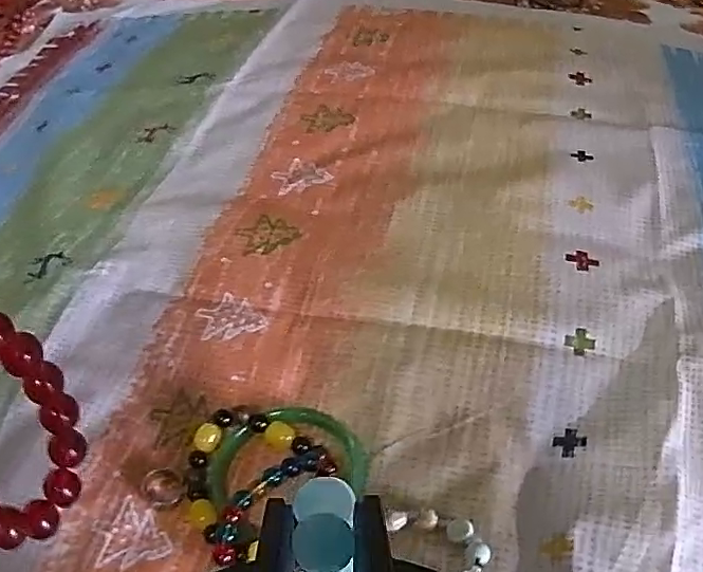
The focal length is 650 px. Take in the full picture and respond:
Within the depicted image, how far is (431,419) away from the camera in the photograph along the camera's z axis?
305 mm

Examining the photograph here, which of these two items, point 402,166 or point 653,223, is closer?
point 653,223

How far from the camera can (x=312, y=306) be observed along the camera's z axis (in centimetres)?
36.4

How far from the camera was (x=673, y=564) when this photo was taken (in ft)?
0.777

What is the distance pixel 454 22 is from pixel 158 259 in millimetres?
381

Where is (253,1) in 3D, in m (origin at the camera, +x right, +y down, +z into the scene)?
(-0.108, -0.325, 0.681)

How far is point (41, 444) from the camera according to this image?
31.0 centimetres

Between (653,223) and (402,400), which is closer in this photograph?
(402,400)

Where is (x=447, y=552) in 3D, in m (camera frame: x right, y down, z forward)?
(0.042, 0.112, 0.258)

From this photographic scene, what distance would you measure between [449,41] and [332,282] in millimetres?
315

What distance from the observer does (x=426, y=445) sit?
296 mm

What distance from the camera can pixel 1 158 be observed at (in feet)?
1.719

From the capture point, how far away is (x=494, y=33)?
57.6 cm

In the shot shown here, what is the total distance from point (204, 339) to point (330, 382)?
0.260ft

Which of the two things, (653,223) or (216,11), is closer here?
(653,223)

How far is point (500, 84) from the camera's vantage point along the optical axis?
50.9 cm

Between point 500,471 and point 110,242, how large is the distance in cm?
29.2

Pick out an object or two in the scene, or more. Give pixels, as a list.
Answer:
- green bangle (304,426)
- pearly bracelet (458,533)
- multicolour bead string (270,477)
